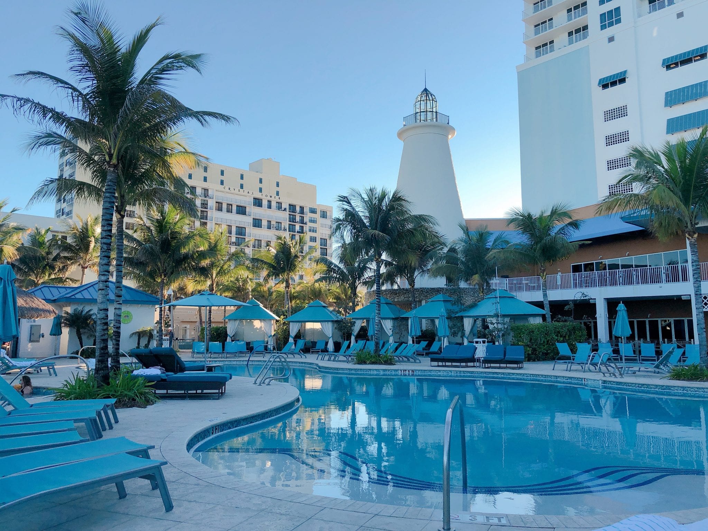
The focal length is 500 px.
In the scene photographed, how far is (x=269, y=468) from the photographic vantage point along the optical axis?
5.99m

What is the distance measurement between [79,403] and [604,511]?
583cm

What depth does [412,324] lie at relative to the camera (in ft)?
72.2

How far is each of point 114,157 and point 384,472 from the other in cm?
717

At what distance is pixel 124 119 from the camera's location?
28.5ft

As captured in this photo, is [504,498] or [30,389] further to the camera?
[30,389]

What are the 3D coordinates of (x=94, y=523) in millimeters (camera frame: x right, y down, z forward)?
(-1818, 1806, 3502)

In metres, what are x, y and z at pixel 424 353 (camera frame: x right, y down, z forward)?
(3.15, 3.93, 22.25)

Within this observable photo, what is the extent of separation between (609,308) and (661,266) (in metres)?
4.06

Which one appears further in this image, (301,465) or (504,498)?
(301,465)

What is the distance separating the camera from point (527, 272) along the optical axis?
2795cm

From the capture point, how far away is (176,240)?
2186 cm

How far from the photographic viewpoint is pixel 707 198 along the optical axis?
41.8 ft

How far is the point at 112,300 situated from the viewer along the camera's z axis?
21.0 m

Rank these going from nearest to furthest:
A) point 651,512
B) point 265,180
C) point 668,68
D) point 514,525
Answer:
1. point 514,525
2. point 651,512
3. point 668,68
4. point 265,180

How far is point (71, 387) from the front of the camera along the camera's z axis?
8312 millimetres

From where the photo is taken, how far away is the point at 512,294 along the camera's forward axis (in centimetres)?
2362

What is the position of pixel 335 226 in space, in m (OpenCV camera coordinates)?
(-0.70, -1.52, 19.30)

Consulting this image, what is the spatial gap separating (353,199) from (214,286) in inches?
516

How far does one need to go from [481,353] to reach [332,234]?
7.13 m

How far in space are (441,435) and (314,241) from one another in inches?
2751

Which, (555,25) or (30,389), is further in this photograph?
(555,25)

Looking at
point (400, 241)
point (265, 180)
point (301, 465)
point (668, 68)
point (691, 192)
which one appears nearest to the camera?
point (301, 465)
